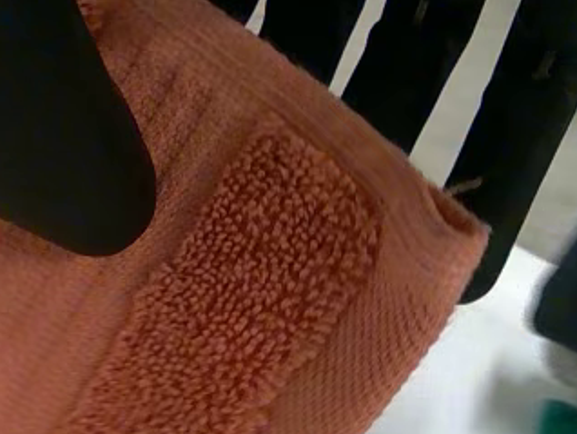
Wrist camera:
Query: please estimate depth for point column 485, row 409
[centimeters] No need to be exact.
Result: Looking through the camera, point column 485, row 409 is about 30 cm away.
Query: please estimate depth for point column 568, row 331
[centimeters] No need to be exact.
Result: Looking through the camera, point column 568, row 331 is about 24 cm away.
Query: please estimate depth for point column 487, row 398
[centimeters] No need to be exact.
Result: Looking through the camera, point column 487, row 398 is about 31 cm away.
